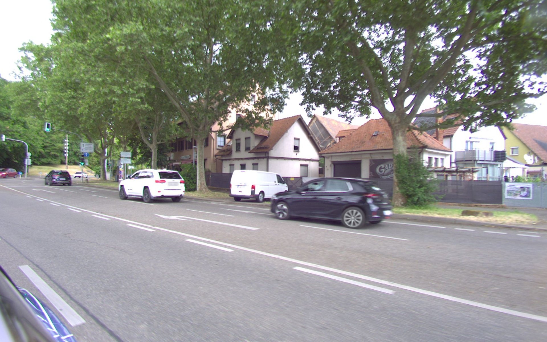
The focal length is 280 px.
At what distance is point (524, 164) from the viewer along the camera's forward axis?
118 feet

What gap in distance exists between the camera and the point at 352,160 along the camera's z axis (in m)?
26.0

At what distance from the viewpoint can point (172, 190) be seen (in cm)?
1389

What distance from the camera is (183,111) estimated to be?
1972 cm

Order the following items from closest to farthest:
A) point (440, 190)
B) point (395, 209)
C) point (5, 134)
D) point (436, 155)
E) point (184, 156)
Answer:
point (395, 209), point (440, 190), point (436, 155), point (184, 156), point (5, 134)

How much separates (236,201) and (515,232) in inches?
522

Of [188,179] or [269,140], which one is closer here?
[188,179]

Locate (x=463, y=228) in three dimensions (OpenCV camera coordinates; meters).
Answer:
(5.61, 1.65, 8.20)

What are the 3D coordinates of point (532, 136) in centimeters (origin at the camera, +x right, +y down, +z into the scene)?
(3891, -482, 4194)

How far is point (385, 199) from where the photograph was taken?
24.4ft

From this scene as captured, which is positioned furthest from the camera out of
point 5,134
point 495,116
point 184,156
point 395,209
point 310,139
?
point 5,134

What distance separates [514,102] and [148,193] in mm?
18424

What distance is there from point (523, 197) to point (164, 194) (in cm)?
2235

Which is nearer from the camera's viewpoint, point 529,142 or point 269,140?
point 269,140

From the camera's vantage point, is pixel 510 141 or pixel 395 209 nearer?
pixel 395 209

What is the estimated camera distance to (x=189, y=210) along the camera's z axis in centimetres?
1176

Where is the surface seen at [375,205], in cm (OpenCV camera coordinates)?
(282, 93, 757)

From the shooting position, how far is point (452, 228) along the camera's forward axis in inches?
324

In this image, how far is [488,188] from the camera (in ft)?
60.6

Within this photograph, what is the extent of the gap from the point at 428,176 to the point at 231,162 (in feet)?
68.2

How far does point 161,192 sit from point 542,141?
5181 centimetres

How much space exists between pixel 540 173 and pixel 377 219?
4048 cm

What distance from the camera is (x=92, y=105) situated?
22.0m
